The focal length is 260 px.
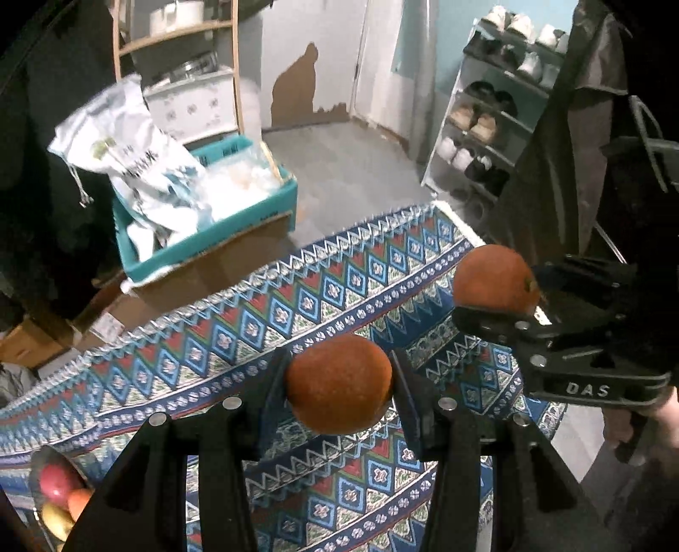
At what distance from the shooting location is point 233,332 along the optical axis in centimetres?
26.6

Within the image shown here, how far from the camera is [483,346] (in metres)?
0.306

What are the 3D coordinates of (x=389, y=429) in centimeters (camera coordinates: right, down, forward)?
(5.5, 15.3, 24.5)

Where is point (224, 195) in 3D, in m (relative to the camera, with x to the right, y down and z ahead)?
(-0.208, -0.166, 0.426)

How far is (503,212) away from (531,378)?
0.816 metres

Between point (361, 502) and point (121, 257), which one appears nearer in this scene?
point (361, 502)

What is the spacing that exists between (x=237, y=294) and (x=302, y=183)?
92.2 cm

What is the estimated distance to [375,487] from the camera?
0.204 m

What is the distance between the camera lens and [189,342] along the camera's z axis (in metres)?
0.248

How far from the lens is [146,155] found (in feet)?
1.167

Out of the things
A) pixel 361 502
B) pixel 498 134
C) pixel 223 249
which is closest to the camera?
pixel 361 502

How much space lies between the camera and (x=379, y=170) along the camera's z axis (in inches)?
47.77

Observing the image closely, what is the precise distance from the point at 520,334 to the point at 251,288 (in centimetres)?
26.2

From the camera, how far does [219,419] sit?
0.066m

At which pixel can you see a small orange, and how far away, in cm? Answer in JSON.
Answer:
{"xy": [338, 384], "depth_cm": 9.2}

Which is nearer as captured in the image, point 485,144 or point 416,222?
point 416,222

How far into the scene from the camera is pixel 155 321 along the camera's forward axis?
0.814 feet

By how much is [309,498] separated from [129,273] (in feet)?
1.317
